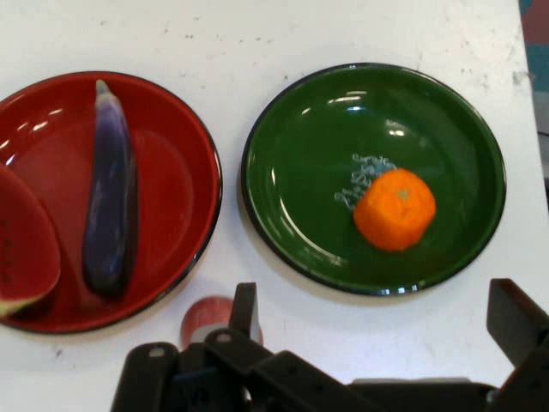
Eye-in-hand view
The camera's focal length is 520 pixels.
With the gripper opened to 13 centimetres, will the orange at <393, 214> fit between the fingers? Yes
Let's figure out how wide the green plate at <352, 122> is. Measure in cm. It's about 22.2 centimetres across.
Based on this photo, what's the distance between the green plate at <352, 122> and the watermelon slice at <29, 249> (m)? Close to 0.301 metres.
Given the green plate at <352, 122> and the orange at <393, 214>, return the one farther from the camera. Farther: the green plate
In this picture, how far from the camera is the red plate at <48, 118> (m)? It's about 0.495 metres away.
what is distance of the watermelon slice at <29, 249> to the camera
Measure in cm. Looks like 41.1 centimetres.
